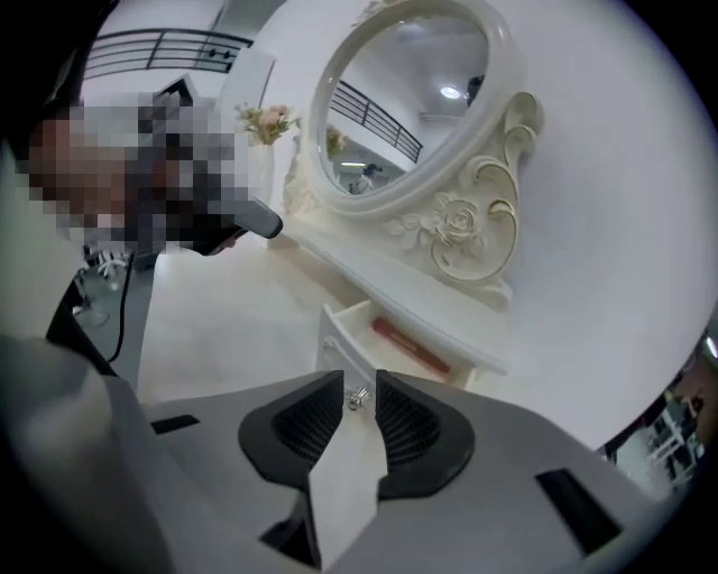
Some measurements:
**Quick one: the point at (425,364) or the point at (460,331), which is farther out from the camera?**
The point at (425,364)

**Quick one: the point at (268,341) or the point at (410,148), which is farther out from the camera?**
The point at (410,148)

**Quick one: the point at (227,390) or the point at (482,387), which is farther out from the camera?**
The point at (482,387)

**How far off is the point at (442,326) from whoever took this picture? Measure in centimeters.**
~15.6 cm

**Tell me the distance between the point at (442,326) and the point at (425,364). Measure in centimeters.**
~7.1 cm

